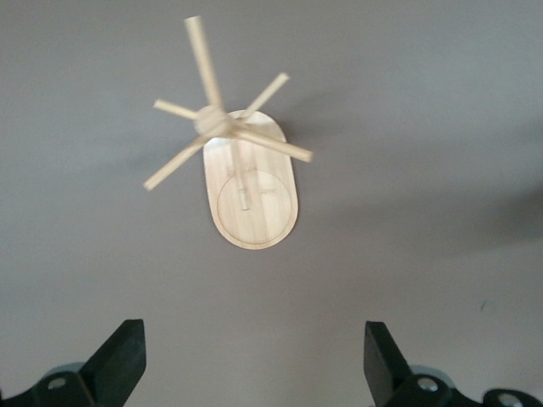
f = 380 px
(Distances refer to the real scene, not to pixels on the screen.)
Based on this photo, what's the distance between pixel 494,212 and pixel 175,14? Roughly 59.6 centimeters in a straight line.
camera to pixel 108,364 distance pls It's about 12.0 centimeters away.
Pixel 175,14 is how far from the camera? About 56.4 centimeters.
